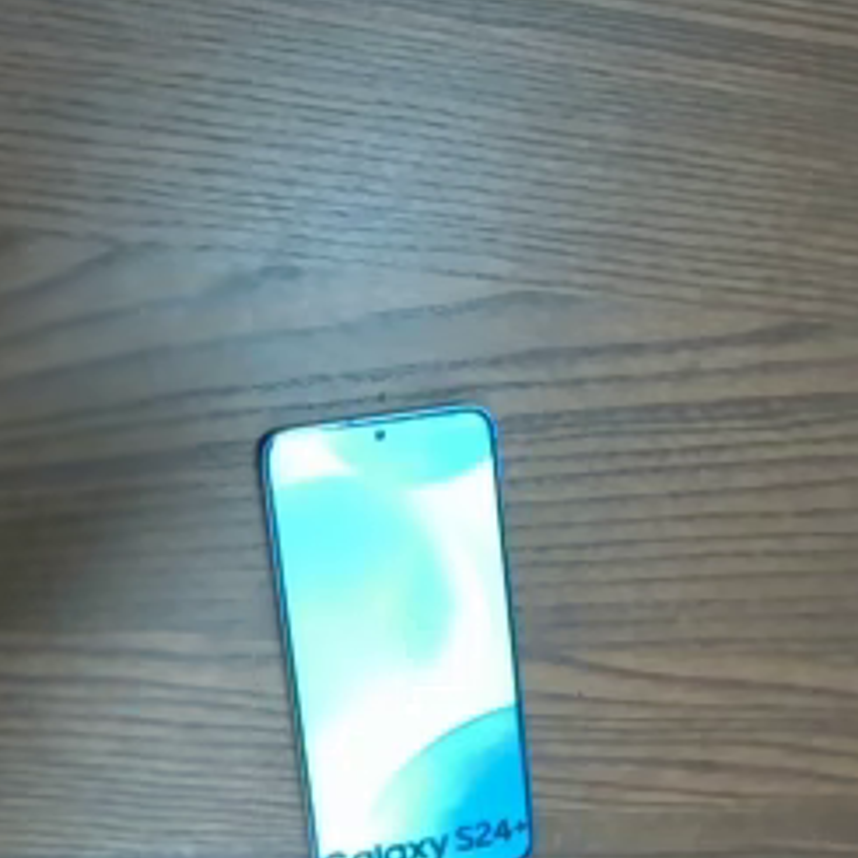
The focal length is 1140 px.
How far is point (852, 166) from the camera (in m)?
0.393
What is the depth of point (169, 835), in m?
0.370
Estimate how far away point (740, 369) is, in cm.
39.2
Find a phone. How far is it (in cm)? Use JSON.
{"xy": [383, 502], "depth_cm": 36.2}
